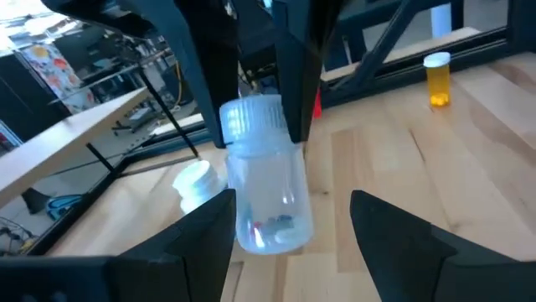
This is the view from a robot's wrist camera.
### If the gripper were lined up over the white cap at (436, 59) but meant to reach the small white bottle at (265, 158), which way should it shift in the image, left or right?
left

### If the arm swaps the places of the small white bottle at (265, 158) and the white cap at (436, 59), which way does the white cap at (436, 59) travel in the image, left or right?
left

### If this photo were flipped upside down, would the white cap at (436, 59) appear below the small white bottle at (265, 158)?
yes

